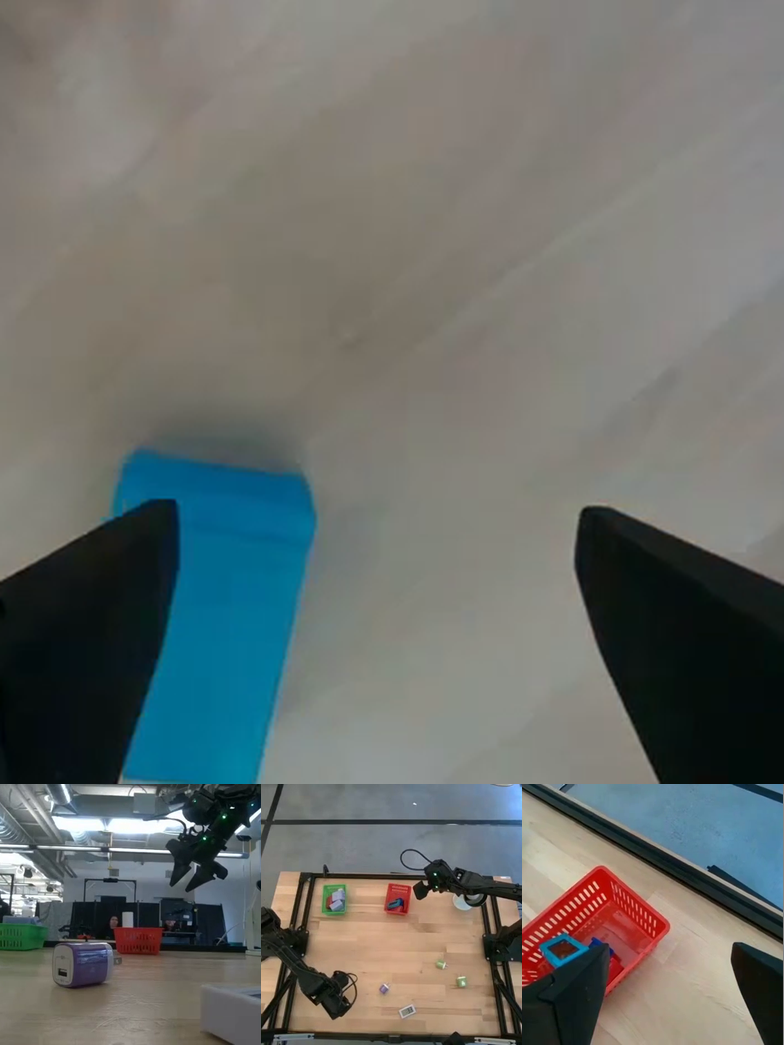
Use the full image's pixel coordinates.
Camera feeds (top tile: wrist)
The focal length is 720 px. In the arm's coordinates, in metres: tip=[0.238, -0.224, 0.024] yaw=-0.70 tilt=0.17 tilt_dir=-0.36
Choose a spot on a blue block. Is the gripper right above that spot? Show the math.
Blue block: pixel (219, 618)
Going straight down, the gripper lands at: (333, 460)
Gap right in the image: about -0.024 m
Gap up in the image: about -0.020 m
Image right, in the arm's axes = (cos(yaw), sin(yaw)) = (cos(-0.70), sin(-0.70)) = (0.765, -0.644)
Image up, in the arm's axes = (-sin(yaw), cos(yaw)) = (0.644, 0.765)
Move = gap right * image right + gap up * image up = -0.024 * (0.765, -0.644) + (-0.020) * (0.644, 0.765) = (-0.031, 0.000) m
Goal = tip + move = (0.238, -0.224) + (-0.031, 0.000) = (0.207, -0.224) m
Distance to move = sqrt((-0.031)^2 + 0.000^2) = 0.031 m
Lined up (within 0.02 m)? 0.031 >= 0.02, so no
